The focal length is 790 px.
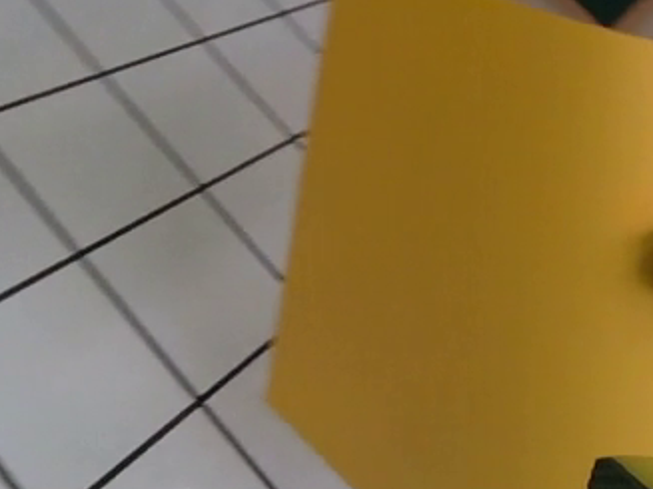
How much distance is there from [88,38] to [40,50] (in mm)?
38

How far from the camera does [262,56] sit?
0.59 m

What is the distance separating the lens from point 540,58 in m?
0.20

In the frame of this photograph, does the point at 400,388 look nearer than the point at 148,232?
Yes

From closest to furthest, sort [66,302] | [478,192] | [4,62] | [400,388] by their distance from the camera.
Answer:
[478,192] → [400,388] → [66,302] → [4,62]

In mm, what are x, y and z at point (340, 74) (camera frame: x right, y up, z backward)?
(4, 53, -247)

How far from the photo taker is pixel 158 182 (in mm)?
471

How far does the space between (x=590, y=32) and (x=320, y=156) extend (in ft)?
0.31

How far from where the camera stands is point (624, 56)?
195 millimetres

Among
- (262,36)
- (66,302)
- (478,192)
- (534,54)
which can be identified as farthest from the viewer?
(262,36)

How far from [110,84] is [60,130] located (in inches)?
2.30

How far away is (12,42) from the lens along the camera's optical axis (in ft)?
1.53

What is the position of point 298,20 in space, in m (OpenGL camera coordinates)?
(-0.024, 0.187, -0.651)

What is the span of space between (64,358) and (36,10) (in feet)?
0.81

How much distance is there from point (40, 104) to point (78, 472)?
0.719 ft

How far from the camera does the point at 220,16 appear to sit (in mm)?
595

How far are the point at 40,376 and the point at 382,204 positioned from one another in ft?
0.68

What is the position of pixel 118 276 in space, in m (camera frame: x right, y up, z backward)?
(-0.111, -0.017, -0.418)

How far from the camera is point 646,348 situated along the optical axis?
217mm

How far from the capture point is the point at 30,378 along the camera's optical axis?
0.36 metres

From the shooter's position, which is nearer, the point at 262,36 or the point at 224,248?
the point at 224,248

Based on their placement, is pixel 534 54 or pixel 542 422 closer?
pixel 534 54

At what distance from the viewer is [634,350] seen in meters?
0.22
